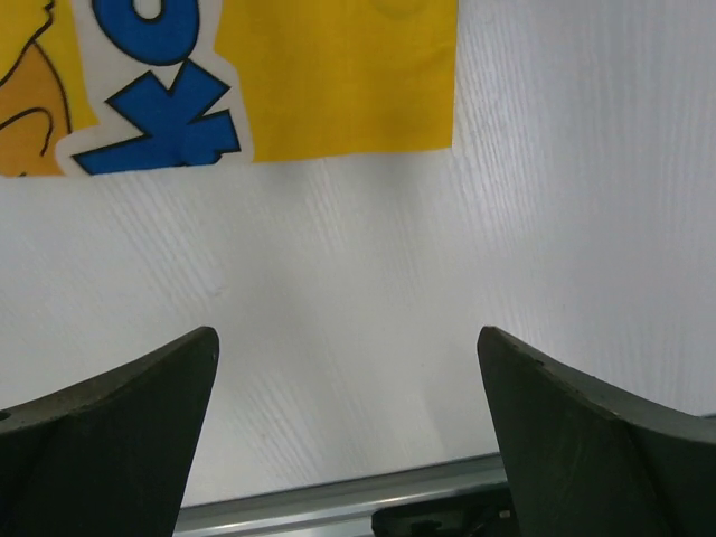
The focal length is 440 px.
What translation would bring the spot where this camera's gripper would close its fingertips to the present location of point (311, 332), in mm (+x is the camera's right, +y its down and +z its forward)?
(-23, 14, 101)

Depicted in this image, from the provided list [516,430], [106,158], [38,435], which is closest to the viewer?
[38,435]

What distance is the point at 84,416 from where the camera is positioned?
0.08 meters

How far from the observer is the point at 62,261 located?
0.23 m

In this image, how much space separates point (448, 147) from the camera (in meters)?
0.20

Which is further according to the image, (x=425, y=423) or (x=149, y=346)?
(x=425, y=423)

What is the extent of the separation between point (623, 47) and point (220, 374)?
262mm

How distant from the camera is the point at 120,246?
0.22 m

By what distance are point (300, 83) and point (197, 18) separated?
0.05 metres

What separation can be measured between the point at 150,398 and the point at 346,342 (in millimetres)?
160

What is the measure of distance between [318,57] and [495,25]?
72 millimetres

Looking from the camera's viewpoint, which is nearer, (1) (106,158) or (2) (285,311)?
(1) (106,158)

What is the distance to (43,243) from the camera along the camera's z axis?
222 mm

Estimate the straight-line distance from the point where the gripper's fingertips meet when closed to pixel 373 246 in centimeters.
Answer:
8.1

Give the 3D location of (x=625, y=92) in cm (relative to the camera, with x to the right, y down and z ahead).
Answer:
(11.4, -7.7, 18.4)

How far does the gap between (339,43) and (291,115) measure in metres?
0.04

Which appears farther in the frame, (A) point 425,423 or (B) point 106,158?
(A) point 425,423

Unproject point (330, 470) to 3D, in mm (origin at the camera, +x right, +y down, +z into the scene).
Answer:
(-19, 142, 313)

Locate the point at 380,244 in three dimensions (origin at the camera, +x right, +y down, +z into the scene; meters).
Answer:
(0.012, -0.014, 0.221)

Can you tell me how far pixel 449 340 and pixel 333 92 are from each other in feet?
0.48

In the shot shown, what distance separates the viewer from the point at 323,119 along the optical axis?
0.626ft

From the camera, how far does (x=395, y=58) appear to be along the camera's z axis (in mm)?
178

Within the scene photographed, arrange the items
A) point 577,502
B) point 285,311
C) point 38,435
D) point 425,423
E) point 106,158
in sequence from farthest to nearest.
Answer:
point 425,423 > point 285,311 > point 106,158 > point 577,502 > point 38,435

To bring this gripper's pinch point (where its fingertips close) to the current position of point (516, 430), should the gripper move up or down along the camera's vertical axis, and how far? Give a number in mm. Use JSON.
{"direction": "down", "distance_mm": 22}

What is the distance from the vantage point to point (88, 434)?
0.08 meters

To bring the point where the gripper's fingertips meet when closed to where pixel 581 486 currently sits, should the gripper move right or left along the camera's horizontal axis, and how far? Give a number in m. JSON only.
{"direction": "right", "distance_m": 0.047}

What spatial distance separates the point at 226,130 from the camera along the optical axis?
194 mm
